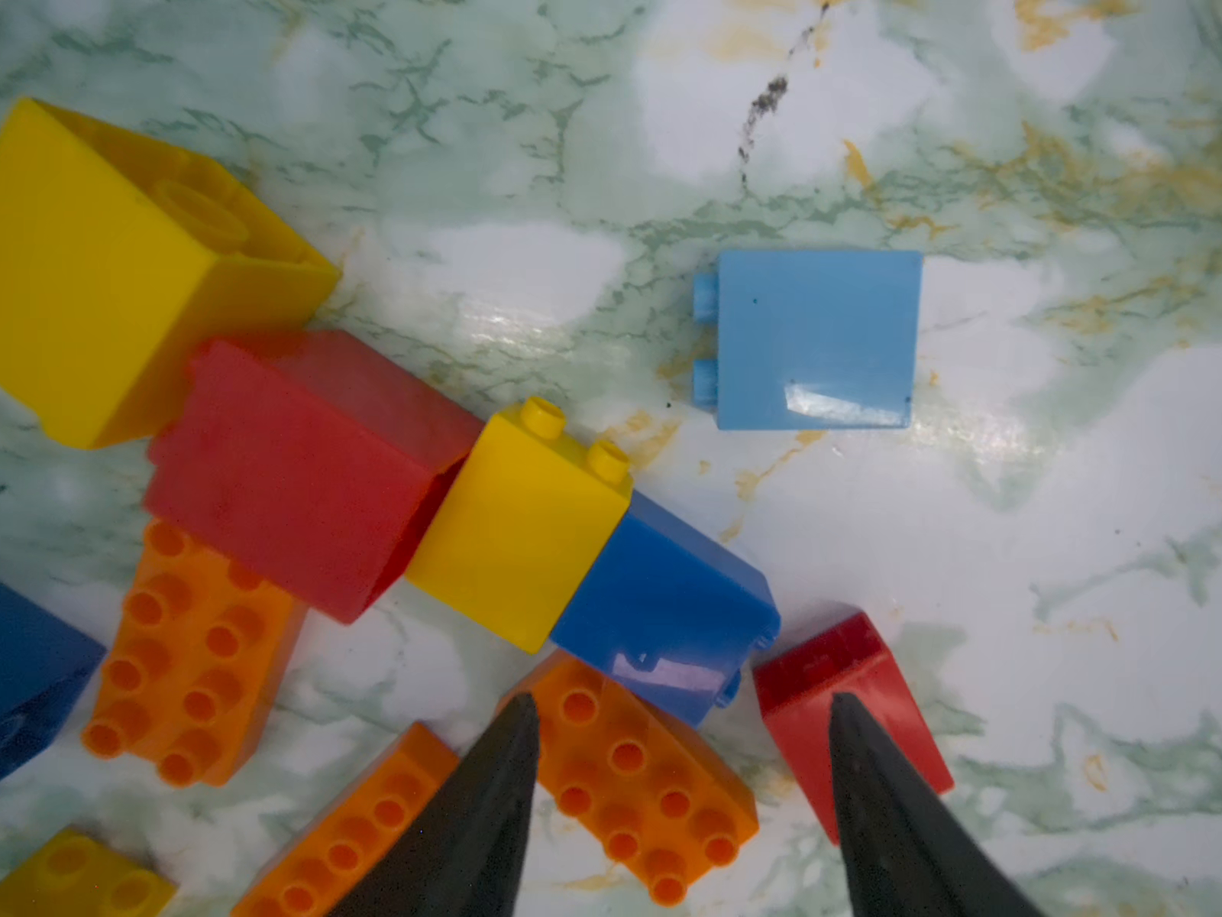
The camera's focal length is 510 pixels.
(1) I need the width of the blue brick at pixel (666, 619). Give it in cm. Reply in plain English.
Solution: Maybe 3.8 centimeters.
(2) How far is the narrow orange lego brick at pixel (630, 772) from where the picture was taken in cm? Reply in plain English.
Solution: 11.6 centimeters.
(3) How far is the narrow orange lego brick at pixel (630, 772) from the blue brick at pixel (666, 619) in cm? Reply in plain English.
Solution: 3.7 centimeters
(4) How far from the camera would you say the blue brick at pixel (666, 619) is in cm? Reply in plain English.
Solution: 10.9 centimeters, roughly.
